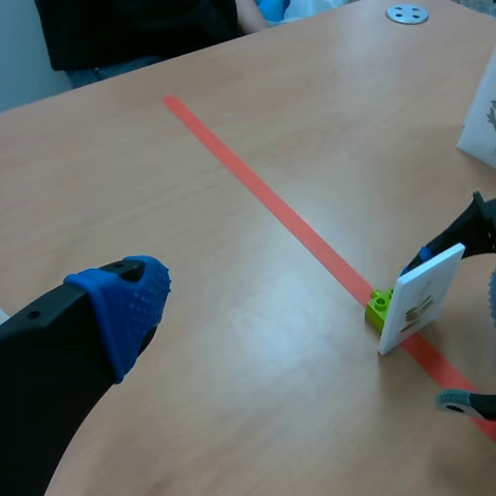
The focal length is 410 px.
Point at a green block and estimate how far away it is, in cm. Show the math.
Location: (380, 299)
Edges: (372, 326), (381, 292)
Size in the image = √((381 - 372)² + (326 - 292)²) = 35 px
Real size ≈ 2.9 cm
Distance from the camera = focal length · real size / size in the image = 410 · 2.9 / 35 = 34.0 cm
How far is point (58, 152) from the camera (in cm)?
47.4
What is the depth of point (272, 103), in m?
0.534
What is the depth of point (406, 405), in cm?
30.1
